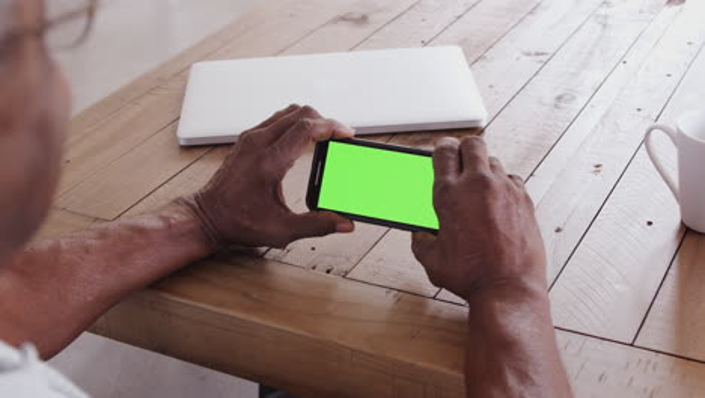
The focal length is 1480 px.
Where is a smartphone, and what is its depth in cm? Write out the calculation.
Position in the image: (374, 184)
Opposite edges: (311, 168), (433, 198)
Apparent size = √((433 − 311)² + (198 − 168)²) = 126 px
True size ≈ 11.5 cm
Depth = focal length × true size / apparent size = 1480 × 11.5 / 126 = 135.1 cm
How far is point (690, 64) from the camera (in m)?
1.666
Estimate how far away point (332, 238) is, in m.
1.400
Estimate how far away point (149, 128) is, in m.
1.614
